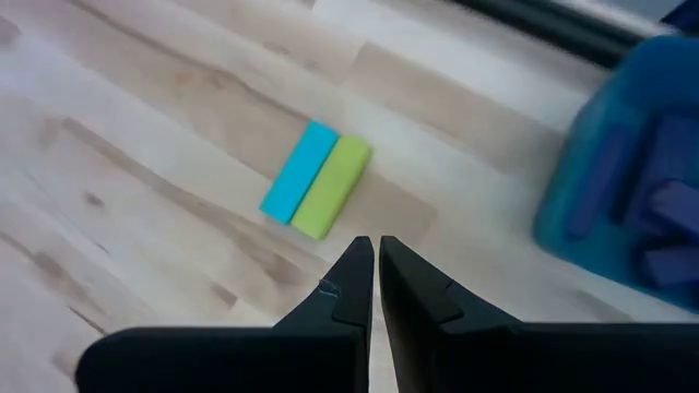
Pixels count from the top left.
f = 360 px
depth check: the blue tray at 632,197 beyond the spot at pixel 356,61? Answer yes or no.

no

What is the Euclidean distance between the yellow-green block at 331,187 and the cyan-blue block at 299,173? A rough figure will do.

1in

How far away from the viewer does the spot at pixel 448,230 sit? A rough figure will do.

10in

